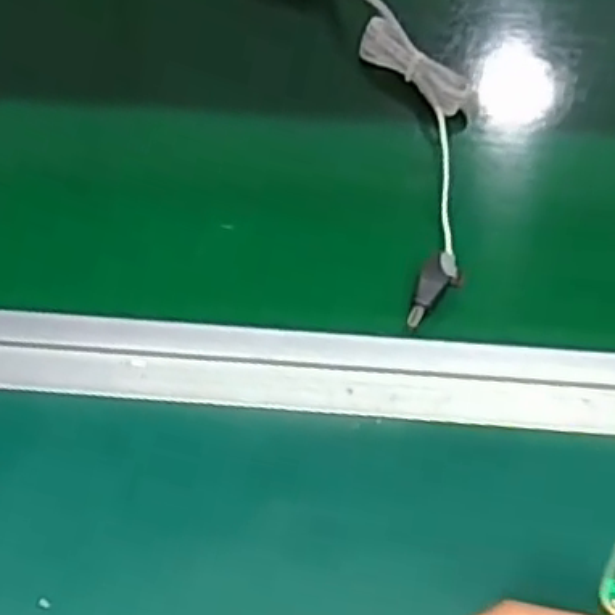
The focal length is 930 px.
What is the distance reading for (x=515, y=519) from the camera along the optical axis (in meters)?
0.37

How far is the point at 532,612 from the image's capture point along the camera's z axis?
0.24 meters

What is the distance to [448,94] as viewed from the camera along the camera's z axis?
1.650ft

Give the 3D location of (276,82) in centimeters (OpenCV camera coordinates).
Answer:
(-2.4, -17.0, 70.3)

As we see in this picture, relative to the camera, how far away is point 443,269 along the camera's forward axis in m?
0.43

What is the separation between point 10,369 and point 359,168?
363 millimetres

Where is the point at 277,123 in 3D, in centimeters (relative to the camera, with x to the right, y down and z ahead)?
(-2.3, -14.3, 72.1)

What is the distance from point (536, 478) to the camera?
1.223 feet

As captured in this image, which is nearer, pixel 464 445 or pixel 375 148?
pixel 464 445

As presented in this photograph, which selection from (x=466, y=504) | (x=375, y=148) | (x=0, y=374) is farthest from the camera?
(x=375, y=148)

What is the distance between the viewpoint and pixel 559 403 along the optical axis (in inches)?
15.74

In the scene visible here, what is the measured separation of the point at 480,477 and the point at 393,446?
0.120 ft

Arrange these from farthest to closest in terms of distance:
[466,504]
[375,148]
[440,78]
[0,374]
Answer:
[375,148]
[440,78]
[0,374]
[466,504]

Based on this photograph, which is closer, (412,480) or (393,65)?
(412,480)

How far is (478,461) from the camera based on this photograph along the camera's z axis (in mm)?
372

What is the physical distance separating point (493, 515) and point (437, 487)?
0.081 feet

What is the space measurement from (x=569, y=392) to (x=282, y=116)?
1.263ft

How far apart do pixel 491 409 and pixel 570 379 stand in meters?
0.04

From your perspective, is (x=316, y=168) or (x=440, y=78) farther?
(x=316, y=168)

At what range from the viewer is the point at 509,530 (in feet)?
1.20

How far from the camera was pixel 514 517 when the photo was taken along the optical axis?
0.37 metres

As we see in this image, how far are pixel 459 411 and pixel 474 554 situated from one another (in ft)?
0.20

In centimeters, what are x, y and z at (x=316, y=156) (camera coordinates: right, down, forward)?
(0.7, -11.8, 72.5)
